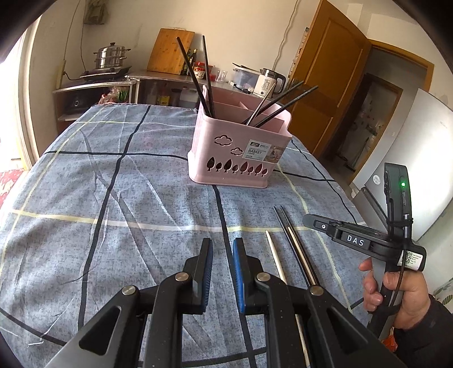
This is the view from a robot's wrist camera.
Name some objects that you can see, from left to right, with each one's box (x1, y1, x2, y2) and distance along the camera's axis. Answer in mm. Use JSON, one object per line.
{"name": "clear plastic container", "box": [146, 81, 158, 105], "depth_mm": 1215}
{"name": "clear plastic container", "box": [179, 86, 198, 109], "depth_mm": 1305}
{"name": "pink plastic basket", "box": [188, 87, 292, 188], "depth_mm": 251}
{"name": "red jar", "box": [193, 62, 213, 79], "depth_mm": 1171}
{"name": "clear plastic container", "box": [232, 67, 260, 89], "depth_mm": 1196}
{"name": "electric kettle", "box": [253, 69, 286, 97], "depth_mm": 1029}
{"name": "wooden chopstick", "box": [265, 230, 310, 367], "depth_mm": 194}
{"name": "black chopstick", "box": [280, 206, 320, 285], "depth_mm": 210}
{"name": "wooden chopstick", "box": [288, 226, 319, 287], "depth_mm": 197}

